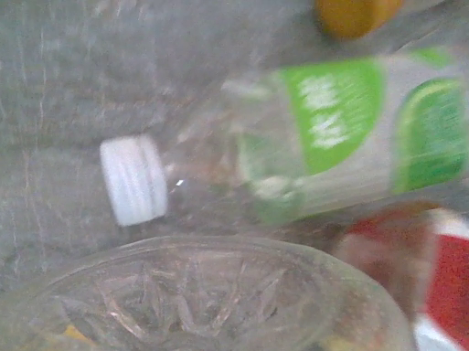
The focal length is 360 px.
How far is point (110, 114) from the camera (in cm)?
16.7
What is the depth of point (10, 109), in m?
0.158
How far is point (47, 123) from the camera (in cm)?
16.0
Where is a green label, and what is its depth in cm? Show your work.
Location: (336, 98)
Opposite edges: (328, 63), (352, 153)
Apparent size = √((352 − 328)² + (153 − 63)²) = 93 px
Real size ≈ 3.5 cm
Depth = focal length × real size ÷ apparent size = 360 × 3.5 ÷ 93 = 13.5 cm
